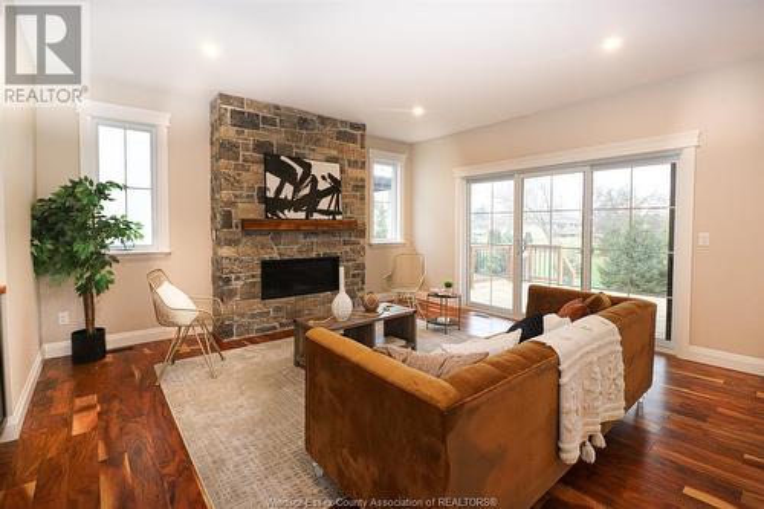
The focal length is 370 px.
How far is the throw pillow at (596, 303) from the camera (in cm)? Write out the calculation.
Edges: (585, 306), (610, 299)
True span: about 17.8 cm
Span in pixels = sqrt((610 - 585)^2 + (306 - 299)^2) = 26 px
Depth = focal length * true span / span in pixels = 370 * 17.8 / 26 = 253.3 cm
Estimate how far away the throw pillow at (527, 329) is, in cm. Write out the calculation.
Edges: (505, 333), (544, 319)
True span: about 20.9 cm
Span in pixels = sqrt((544 - 505)^2 + (333 - 319)^2) = 41 px
Depth = focal length * true span / span in pixels = 370 * 20.9 / 41 = 188.6 cm
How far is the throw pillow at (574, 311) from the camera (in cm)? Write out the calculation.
Edges: (559, 316), (585, 304)
True span: about 18.1 cm
Span in pixels = sqrt((585 - 559)^2 + (316 - 304)^2) = 29 px
Depth = focal length * true span / span in pixels = 370 * 18.1 / 29 = 230.9 cm
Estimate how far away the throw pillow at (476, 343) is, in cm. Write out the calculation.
Edges: (441, 350), (520, 336)
True span: about 39.1 cm
Span in pixels = sqrt((520 - 441)^2 + (350 - 336)^2) = 80 px
Depth = focal length * true span / span in pixels = 370 * 39.1 / 80 = 180.8 cm
